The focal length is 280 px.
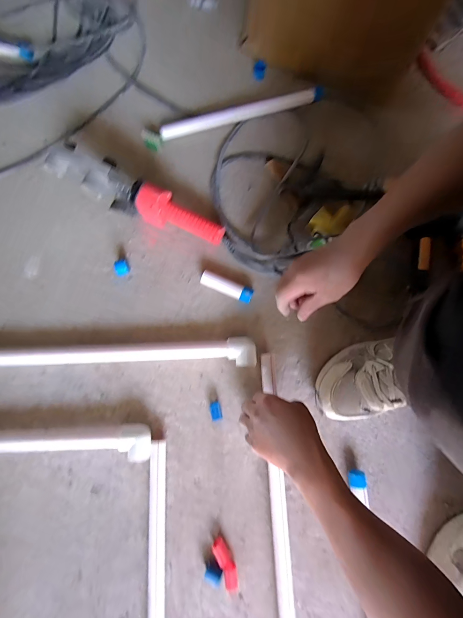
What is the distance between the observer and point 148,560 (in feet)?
1.469

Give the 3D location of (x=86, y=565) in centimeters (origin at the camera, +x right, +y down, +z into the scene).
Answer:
(-23.1, 40.8, 44.8)

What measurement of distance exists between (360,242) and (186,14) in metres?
0.776

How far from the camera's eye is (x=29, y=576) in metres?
0.433

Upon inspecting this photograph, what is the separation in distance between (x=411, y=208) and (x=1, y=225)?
698mm

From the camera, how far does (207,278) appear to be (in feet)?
1.736

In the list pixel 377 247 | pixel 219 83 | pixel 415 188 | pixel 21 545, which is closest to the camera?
pixel 415 188

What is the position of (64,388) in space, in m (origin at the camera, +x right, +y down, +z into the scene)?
(-0.297, 0.141, 0.501)

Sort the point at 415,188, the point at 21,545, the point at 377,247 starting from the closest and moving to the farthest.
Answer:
the point at 415,188, the point at 377,247, the point at 21,545

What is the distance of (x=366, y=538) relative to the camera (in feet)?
0.997

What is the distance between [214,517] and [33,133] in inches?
32.15

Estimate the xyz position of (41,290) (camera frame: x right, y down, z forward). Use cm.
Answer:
(-36.5, -3.6, 54.0)

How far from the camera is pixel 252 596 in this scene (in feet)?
1.464

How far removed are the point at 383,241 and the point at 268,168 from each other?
1.078 ft

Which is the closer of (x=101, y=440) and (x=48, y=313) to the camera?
(x=101, y=440)

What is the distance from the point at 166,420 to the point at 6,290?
40.9 cm

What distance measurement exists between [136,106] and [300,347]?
616mm

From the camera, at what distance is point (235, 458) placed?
0.486m

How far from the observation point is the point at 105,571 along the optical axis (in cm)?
44.6

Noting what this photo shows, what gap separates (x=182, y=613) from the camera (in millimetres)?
436

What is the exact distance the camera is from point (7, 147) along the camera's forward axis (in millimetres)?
589

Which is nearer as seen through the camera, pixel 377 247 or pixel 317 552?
pixel 377 247

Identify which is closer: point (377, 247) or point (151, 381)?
point (377, 247)
